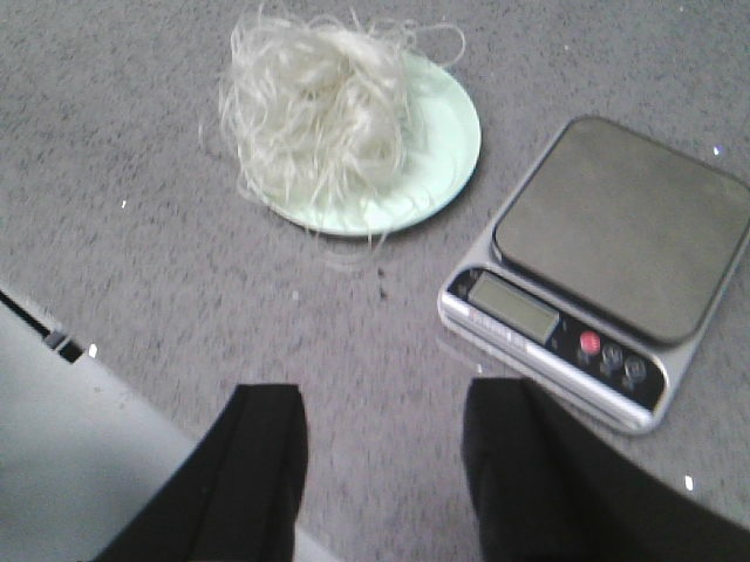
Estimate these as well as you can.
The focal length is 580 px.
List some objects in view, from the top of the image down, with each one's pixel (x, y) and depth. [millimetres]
white rice noodle bundle: [315, 111]; 394 mm
light green plate: [443, 151]; 446 mm
silver digital kitchen scale: [601, 278]; 362 mm

